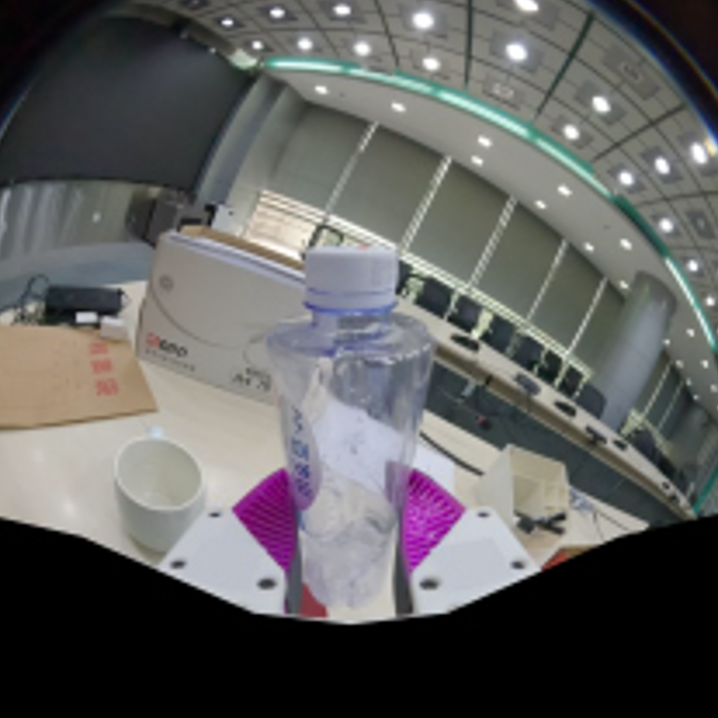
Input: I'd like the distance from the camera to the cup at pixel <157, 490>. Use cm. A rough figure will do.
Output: 25 centimeters.
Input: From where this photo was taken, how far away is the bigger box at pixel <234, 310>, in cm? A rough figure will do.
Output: 43 centimeters.
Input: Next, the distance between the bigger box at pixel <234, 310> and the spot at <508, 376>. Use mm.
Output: 1805 millimeters.
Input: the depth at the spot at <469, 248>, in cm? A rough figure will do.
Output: 476 centimeters.
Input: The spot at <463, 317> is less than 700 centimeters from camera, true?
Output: Yep.
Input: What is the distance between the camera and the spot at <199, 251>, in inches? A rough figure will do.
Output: 15 inches.
